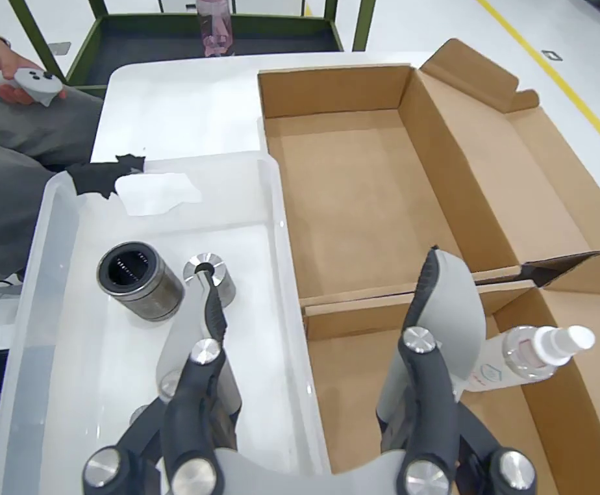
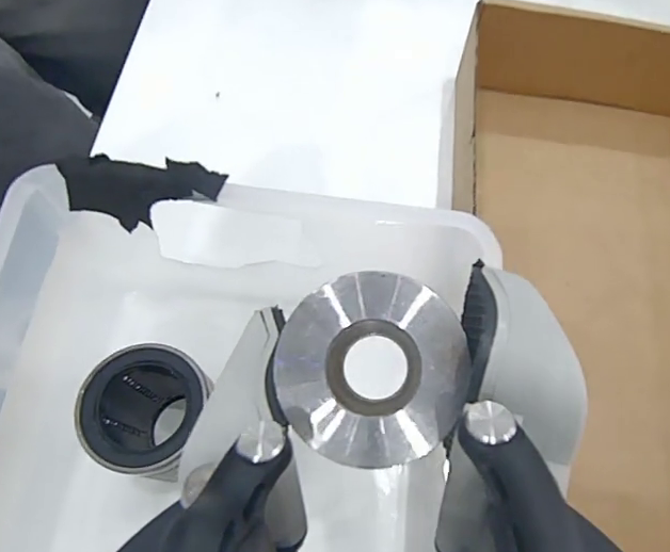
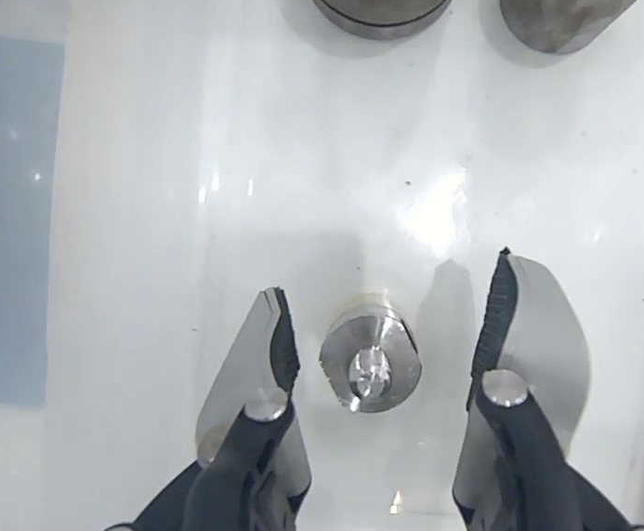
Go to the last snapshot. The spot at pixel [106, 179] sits 0.16m from the camera.
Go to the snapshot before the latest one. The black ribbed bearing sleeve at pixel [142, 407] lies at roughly 0.24m from the camera.
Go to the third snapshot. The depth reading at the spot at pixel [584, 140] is 0.14m.
